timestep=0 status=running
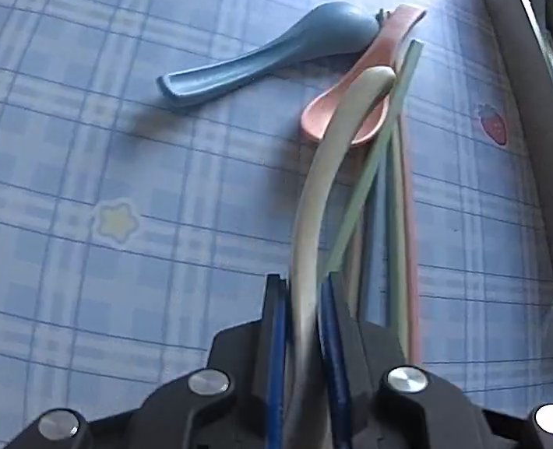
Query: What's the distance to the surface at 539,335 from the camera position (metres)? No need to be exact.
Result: about 0.26 meters
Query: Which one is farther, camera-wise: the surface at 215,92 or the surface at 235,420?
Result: the surface at 215,92
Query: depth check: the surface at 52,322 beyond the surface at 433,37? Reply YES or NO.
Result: NO
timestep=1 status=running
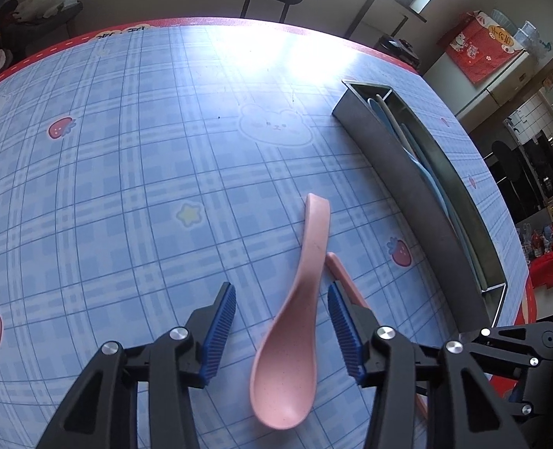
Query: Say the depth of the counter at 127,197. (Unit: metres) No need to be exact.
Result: about 0.13 meters
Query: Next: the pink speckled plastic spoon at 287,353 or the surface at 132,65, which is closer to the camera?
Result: the pink speckled plastic spoon at 287,353
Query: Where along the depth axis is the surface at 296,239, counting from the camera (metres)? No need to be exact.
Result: about 0.16 meters
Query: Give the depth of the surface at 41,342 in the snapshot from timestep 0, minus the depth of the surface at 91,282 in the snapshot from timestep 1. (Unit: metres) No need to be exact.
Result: 0.06 meters
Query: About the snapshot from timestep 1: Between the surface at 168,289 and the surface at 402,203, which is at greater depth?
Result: the surface at 402,203
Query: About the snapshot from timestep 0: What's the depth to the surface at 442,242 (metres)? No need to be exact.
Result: about 0.25 meters
